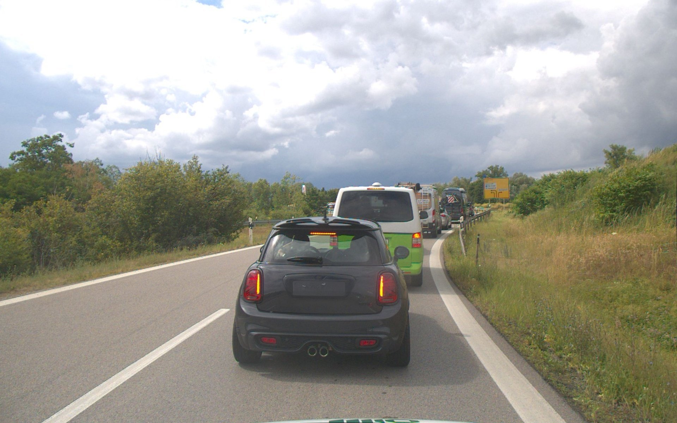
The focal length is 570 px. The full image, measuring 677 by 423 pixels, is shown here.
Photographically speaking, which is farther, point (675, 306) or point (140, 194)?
point (140, 194)

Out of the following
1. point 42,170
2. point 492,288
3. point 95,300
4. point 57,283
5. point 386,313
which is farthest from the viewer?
point 42,170

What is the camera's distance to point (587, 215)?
27558mm

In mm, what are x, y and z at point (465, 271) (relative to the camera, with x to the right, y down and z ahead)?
(2814, 1398, 13167)

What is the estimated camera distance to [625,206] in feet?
77.7

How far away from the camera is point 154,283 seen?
1166 centimetres

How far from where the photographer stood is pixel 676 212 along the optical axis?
19978 millimetres

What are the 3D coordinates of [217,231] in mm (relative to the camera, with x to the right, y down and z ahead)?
(-7096, 1274, 32000)

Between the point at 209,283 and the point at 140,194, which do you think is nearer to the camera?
the point at 209,283

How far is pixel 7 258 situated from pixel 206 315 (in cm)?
1157

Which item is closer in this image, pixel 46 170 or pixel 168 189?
pixel 168 189

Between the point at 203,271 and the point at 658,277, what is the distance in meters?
9.78

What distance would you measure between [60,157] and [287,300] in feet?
243

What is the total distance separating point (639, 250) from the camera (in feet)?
42.2

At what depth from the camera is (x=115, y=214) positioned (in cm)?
2968

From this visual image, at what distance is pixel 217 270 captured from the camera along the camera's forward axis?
14084mm

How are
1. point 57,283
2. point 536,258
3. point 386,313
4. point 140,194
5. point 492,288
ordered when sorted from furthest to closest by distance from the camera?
point 140,194 → point 536,258 → point 57,283 → point 492,288 → point 386,313

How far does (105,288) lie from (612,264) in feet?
35.4

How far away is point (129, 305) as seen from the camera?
9023 millimetres

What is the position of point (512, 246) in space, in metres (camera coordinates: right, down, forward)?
(6.39, 1.40, 21.60)

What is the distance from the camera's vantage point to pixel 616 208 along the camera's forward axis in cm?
2416

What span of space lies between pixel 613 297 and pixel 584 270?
301 centimetres

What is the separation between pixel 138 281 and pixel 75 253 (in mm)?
10317
